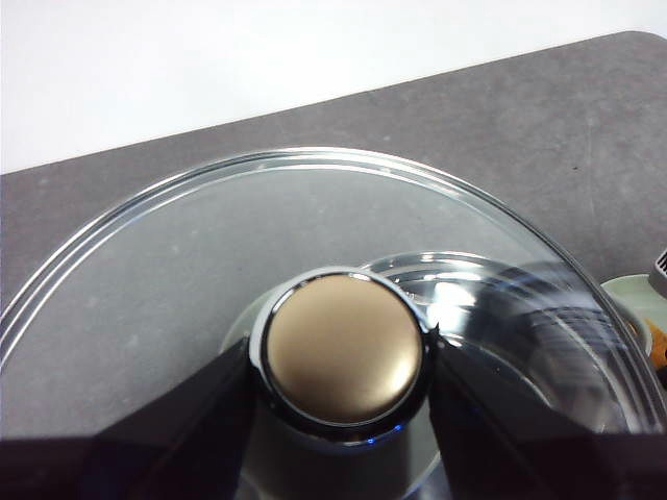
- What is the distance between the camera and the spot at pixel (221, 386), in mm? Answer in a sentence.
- Along the camera's viewing axis, the spot at pixel (221, 386) is 97 mm out.
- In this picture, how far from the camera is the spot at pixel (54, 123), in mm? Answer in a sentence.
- The depth of the spot at pixel (54, 123) is 634 mm.
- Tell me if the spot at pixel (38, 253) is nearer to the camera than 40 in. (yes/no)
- Yes.
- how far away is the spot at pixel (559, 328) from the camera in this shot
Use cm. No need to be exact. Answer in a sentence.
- The spot at pixel (559, 328) lies at roughly 16 cm from the camera.
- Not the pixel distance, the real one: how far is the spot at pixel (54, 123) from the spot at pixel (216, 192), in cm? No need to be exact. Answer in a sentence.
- In the real scene, the spot at pixel (54, 123) and the spot at pixel (216, 192) are separated by 59 cm, point to point.
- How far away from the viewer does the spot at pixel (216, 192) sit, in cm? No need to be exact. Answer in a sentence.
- Relative to the camera, the spot at pixel (216, 192) sits at a depth of 18 cm.
